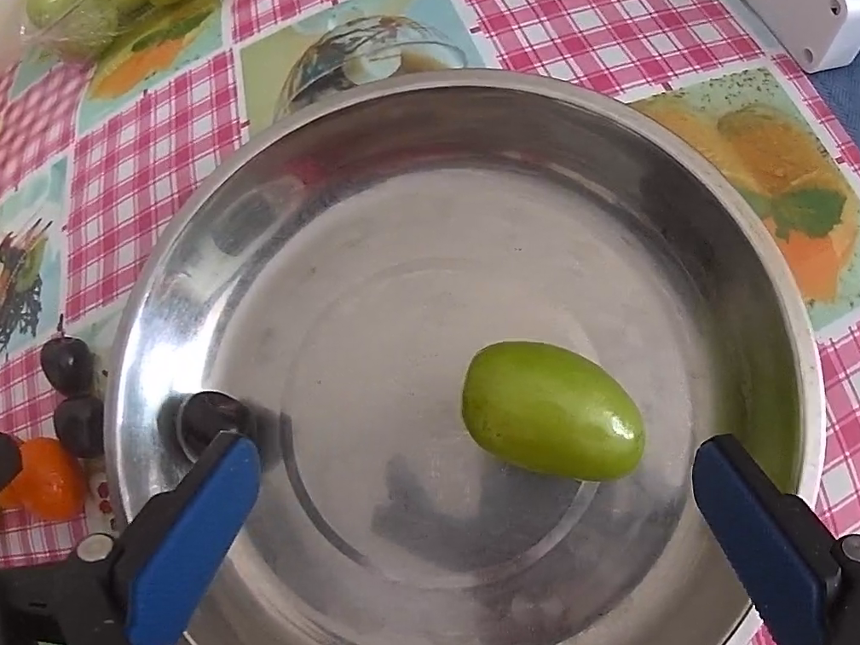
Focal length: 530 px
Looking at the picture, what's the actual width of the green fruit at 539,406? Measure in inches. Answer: 1.4 inches
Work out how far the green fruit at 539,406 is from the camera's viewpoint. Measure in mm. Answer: 134 millimetres
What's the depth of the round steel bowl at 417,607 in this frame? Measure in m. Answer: 0.148 metres
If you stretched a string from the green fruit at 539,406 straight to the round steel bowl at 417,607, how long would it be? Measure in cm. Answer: 8.3 centimetres
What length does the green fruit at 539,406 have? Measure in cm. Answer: 5.2 centimetres
